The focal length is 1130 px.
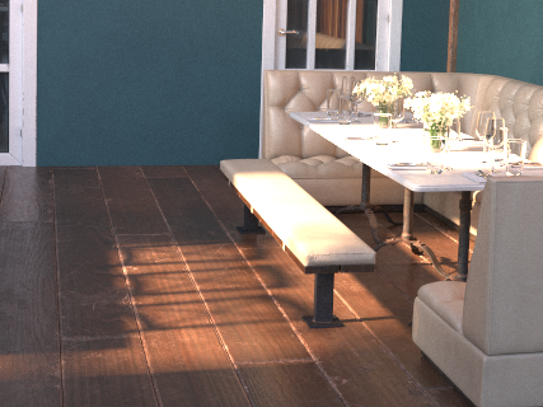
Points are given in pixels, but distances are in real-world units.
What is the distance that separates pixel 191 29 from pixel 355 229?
8.66 feet

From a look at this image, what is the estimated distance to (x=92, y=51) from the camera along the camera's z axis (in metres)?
8.56

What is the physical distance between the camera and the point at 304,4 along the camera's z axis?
886 cm

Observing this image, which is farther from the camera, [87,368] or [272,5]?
[272,5]

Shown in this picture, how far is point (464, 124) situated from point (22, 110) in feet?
10.8

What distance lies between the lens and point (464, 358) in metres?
4.03

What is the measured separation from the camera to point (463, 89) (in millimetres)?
7843

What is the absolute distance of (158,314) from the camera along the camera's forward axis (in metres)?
5.09

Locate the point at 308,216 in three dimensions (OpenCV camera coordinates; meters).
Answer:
(0.17, 0.06, 5.27)

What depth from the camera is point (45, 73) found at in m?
8.53

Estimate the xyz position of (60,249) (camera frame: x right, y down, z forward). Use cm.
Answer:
(-112, 24, 620)

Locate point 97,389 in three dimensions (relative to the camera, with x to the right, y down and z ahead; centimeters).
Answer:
(-62, 67, 421)

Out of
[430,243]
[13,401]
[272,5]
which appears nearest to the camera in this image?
[13,401]

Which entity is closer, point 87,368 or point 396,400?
point 396,400

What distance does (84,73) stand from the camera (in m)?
8.59

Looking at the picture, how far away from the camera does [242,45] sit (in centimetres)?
877

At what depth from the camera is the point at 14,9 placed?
8421 millimetres

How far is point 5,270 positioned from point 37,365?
1.42 metres

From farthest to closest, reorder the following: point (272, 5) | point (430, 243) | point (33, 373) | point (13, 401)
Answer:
point (272, 5), point (430, 243), point (33, 373), point (13, 401)

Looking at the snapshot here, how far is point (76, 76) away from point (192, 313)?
3911mm

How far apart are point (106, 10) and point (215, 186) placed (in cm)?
164

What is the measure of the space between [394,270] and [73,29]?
12.3 ft

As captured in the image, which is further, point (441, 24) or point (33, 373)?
point (441, 24)
